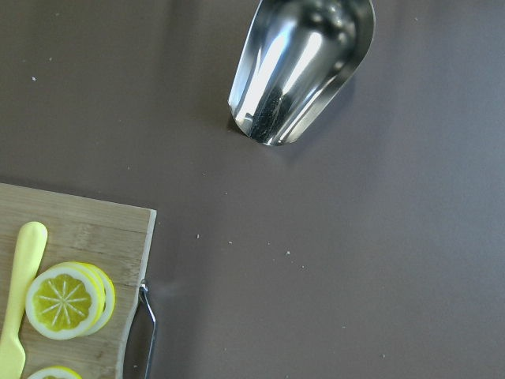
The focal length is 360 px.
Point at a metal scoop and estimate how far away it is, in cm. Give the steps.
Location: (304, 66)
Edge pixels: (243, 48), (345, 81)
Apparent size = sqrt((345 - 243)^2 + (81 - 48)^2) = 107 px
Real size: about 8.9 cm
Depth = focal length * real size / apparent size = 360 * 8.9 / 107 = 29.9 cm
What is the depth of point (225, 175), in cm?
32.8
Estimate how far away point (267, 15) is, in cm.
30.2
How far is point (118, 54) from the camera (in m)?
0.33
